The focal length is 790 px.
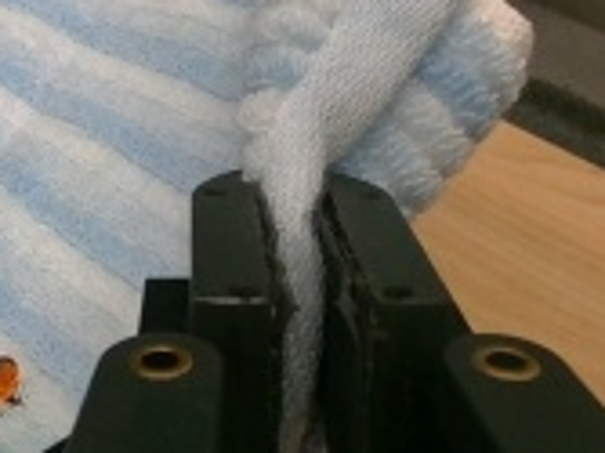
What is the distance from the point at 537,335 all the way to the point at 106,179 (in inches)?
8.44

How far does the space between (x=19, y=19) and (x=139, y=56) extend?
0.111 ft

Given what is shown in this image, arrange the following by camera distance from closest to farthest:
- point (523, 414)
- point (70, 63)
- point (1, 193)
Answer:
1. point (523, 414)
2. point (1, 193)
3. point (70, 63)

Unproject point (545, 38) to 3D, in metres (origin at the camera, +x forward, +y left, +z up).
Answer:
(1.457, -0.432, 0.341)

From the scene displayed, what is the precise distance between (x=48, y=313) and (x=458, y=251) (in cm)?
23.6

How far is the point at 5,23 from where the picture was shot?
178mm

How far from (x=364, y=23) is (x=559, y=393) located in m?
0.064

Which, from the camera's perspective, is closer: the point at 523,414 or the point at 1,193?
the point at 523,414

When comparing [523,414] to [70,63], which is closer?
[523,414]

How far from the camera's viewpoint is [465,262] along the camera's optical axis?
33.8cm

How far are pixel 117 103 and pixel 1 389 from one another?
7.1 cm

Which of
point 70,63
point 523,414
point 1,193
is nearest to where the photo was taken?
point 523,414

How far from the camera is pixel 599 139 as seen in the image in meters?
1.304

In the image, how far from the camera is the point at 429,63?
12.3 cm

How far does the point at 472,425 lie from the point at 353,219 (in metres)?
0.034

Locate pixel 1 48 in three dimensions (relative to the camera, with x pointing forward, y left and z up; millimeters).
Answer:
(173, 69, 41)

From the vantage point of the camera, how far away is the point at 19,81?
0.169 m

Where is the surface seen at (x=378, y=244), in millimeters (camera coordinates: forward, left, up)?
(89, -8, -2)

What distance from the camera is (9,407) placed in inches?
4.53

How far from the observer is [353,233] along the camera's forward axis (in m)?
0.091

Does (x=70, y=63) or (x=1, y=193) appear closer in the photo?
(x=1, y=193)

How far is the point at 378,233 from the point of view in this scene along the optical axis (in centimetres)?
9.1

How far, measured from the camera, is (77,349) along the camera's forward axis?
12.6cm
